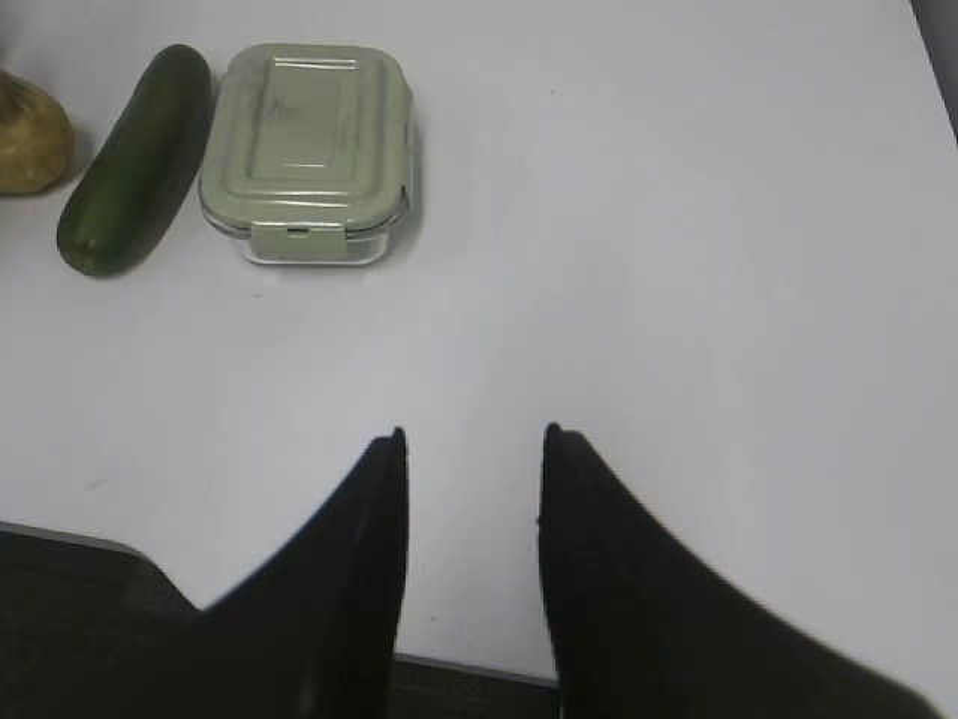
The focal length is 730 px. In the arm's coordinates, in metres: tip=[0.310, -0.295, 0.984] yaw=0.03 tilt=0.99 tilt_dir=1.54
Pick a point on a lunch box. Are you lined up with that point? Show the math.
Lunch box: at (306, 149)
Where the gripper would land, going straight down: (424, 672)
Error right in the picture ~ -0.068 m
Error up in the picture ~ 0.241 m
Picture right, in the arm's axes = (cos(yaw), sin(yaw)) = (cos(0.03), sin(0.03)) = (1.000, 0.030)
Picture up, in the arm's axes = (-sin(yaw), cos(yaw)) = (-0.030, 1.000)
Move = error right * picture right + error up * picture up = -0.068 * (1.000, 0.030) + 0.241 * (-0.030, 1.000) = (-0.075, 0.239) m
New position = tip + move = (0.310, -0.295) + (-0.075, 0.239) = (0.235, -0.056) m
Length of the move = sqrt((-0.075)**2 + 0.239**2) = 0.250 m
Lined up (within 0.02 m)? 0.250 >= 0.02, so no
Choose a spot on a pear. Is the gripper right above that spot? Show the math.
Pear: at (30, 135)
Where the gripper would land, going straight down: (424, 672)
Error right in the picture ~ -0.215 m
Error up in the picture ~ 0.261 m
Picture right, in the arm's axes = (cos(yaw), sin(yaw)) = (cos(0.03), sin(0.03)) = (1.000, 0.030)
Picture up, in the arm's axes = (-sin(yaw), cos(yaw)) = (-0.030, 1.000)
Move = error right * picture right + error up * picture up = -0.215 * (1.000, 0.030) + 0.261 * (-0.030, 1.000) = (-0.223, 0.255) m
New position = tip + move = (0.310, -0.295) + (-0.223, 0.255) = (0.087, -0.040) m
Length of the move = sqrt((-0.223)**2 + 0.255**2) = 0.339 m
Lined up (within 0.02 m)? 0.339 >= 0.02, so no
